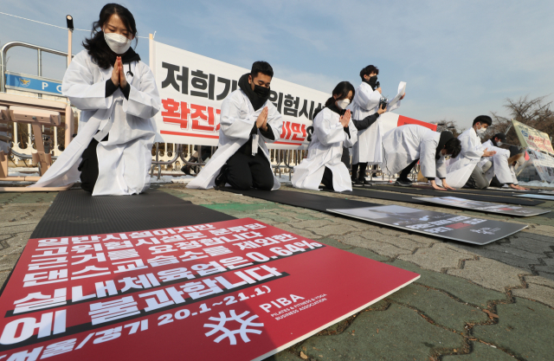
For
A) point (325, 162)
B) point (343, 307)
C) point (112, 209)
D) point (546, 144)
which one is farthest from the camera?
point (546, 144)

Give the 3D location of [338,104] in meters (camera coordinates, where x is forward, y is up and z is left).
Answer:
(4.27, 1.25, -1.00)

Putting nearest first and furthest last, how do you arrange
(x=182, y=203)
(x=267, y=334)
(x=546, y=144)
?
(x=267, y=334) → (x=182, y=203) → (x=546, y=144)

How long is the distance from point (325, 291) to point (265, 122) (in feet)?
9.65

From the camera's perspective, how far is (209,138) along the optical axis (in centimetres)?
486

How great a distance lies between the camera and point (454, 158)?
6305 millimetres

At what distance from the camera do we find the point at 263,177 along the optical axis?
3.82 metres

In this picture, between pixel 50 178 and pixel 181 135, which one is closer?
pixel 50 178

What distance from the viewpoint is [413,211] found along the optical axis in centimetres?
234

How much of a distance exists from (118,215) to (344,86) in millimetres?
3684

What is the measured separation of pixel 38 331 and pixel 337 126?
4.01m

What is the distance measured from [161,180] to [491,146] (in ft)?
28.1

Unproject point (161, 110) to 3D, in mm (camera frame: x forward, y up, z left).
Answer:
(4398, 1189, 1960)

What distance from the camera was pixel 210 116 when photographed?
4.94 m

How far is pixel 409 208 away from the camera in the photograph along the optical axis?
2.51 meters

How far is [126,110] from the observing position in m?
2.65

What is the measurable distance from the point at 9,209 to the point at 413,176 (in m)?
10.9

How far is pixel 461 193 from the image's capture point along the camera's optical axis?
4402 mm

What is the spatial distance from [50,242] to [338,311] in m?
1.20

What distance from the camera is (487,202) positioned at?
322cm

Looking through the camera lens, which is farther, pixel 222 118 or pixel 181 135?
pixel 181 135

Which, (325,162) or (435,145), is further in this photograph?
(435,145)

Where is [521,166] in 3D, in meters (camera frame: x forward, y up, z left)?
(9.99, 0.53, -9.42)
